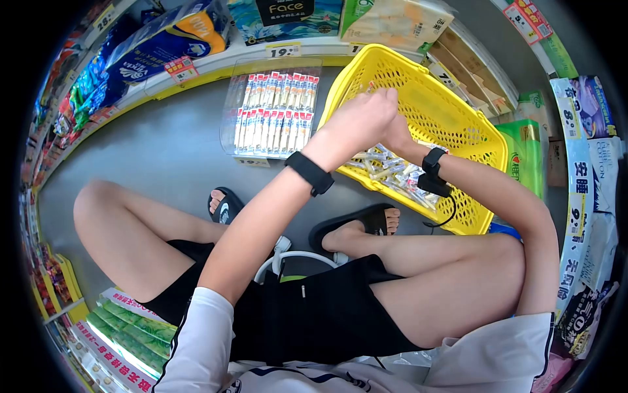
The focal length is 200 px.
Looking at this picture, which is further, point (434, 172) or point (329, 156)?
point (434, 172)

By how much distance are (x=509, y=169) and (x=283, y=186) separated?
579mm

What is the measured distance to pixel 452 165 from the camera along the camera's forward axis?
0.272m

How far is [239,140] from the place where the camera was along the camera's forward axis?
1.745ft

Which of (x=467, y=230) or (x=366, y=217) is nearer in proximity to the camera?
(x=467, y=230)

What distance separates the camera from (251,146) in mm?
534

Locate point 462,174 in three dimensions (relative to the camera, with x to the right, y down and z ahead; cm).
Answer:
(21.4, -4.8, 26.0)

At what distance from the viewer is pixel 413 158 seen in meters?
0.333

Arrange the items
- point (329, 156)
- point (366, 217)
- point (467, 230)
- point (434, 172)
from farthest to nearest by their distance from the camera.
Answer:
point (366, 217)
point (467, 230)
point (434, 172)
point (329, 156)

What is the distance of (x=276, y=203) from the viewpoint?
9.22 inches

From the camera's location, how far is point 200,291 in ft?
0.666

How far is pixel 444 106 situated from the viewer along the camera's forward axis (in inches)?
15.96

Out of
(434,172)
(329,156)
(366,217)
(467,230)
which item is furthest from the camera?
(366,217)

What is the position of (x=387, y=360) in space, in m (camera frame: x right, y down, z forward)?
(0.252, 0.629, 0.601)

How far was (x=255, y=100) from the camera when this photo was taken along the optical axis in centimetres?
51.7

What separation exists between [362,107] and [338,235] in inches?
13.98

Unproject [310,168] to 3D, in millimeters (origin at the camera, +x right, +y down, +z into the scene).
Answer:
(-17, -42, 230)

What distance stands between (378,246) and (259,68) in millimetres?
627

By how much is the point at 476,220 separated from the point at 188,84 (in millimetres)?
1033

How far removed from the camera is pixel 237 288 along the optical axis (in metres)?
0.233

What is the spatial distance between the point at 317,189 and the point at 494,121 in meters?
0.754

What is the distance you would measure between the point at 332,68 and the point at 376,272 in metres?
0.506
